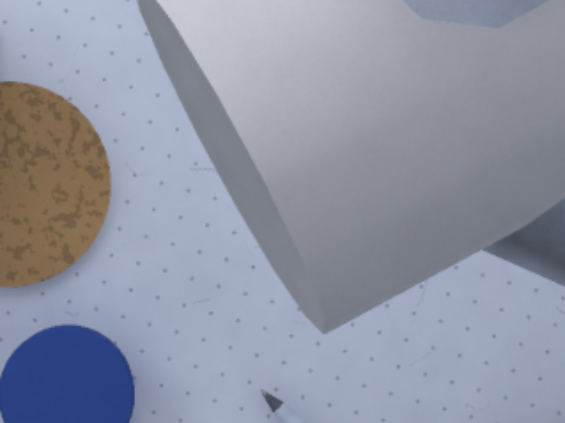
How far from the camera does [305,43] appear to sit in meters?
0.341

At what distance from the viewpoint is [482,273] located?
786mm

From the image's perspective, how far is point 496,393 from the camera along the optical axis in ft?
2.574

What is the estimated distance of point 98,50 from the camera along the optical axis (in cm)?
77.4

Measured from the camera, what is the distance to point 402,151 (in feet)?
1.131

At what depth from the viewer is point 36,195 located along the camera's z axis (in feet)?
2.509

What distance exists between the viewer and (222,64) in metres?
0.341

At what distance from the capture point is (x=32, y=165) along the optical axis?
0.765 metres

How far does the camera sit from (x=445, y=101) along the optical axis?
1.128 ft
